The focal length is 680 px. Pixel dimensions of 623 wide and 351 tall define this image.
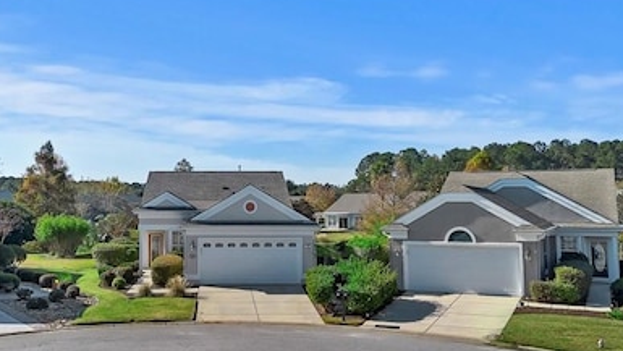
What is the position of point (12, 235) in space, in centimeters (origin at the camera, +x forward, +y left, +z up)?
(4452, 2034, -413)

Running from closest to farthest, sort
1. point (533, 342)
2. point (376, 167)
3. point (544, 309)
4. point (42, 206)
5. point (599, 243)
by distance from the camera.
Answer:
point (533, 342) < point (544, 309) < point (599, 243) < point (42, 206) < point (376, 167)

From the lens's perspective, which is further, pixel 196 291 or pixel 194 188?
pixel 194 188

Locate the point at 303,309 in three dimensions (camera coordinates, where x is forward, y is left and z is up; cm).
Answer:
(2466, 33, -478)

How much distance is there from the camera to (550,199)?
33.8 m

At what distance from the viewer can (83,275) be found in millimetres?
32822

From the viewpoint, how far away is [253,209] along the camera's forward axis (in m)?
30.8

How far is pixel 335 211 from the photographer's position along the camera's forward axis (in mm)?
78267

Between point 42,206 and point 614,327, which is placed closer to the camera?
point 614,327

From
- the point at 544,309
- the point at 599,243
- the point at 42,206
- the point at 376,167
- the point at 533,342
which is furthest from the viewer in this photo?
the point at 376,167

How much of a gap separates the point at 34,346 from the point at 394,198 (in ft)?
138

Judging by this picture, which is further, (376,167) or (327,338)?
(376,167)

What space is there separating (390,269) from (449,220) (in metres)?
3.07

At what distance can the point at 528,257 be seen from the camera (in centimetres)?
2779

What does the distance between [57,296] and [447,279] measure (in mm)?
15325

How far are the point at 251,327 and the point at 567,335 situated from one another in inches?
356

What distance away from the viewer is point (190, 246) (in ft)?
97.9

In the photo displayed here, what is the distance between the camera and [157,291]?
27.5m

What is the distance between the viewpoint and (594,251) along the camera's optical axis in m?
33.9

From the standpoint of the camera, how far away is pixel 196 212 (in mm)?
33651

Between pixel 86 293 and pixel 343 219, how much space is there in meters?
52.5

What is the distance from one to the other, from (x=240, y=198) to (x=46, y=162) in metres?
34.6

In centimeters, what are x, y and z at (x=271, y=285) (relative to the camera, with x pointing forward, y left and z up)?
(2968, 179, -475)
